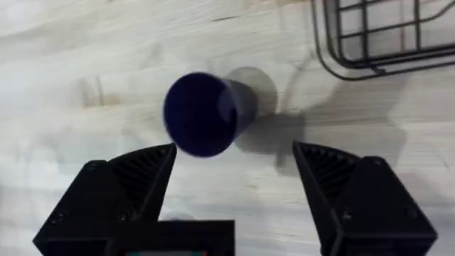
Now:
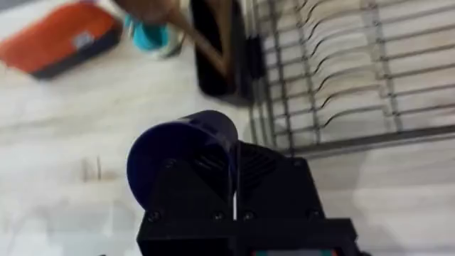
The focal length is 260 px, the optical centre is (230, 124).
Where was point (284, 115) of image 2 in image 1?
[360, 3]
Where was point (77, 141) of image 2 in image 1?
[71, 56]
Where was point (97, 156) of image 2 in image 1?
[97, 76]
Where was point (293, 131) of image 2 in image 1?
[373, 29]
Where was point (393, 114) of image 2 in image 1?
out of view
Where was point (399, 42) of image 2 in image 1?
out of view
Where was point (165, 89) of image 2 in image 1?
out of view
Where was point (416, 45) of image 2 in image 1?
out of view
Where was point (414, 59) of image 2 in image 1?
out of view
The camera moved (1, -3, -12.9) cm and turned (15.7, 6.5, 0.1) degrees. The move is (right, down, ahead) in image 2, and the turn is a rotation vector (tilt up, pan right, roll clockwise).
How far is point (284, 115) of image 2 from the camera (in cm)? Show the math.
Same point in image 1: (360, 3)
Lens distortion: small
With the camera's turn undone = (360, 3) rotated by (-15.7, -6.5, -0.1) degrees = (316, 85)
Disparity in x = 316 - 284 = 32 px
Pixels from centre = 316 - 230 = 86 px
Depth = (focal length * move right - pixels from centre * move ahead) / disparity = (260 * 1 - 86 * (-12.9)) / 32 = (260 - (-1109.4)) / 32 = 1369.4 / 32 = 42.8 cm
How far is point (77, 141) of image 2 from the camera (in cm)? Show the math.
Same point in image 1: (71, 56)
Lens distortion: small
With the camera's turn undone = (71, 56) rotated by (-15.7, -6.5, -0.1) degrees = (34, 127)
Disparity in x = 34 - 77 = -43 px
Pixels from centre = 34 - 230 = -196 px
Depth = (focal length * move right - pixels from centre * move ahead) / disparity = (260 * 1 - (-196) * (-12.9)) / (-43) = (260 - 2528.4) / (-43) = -2268.4 / (-43) = 52.8 cm
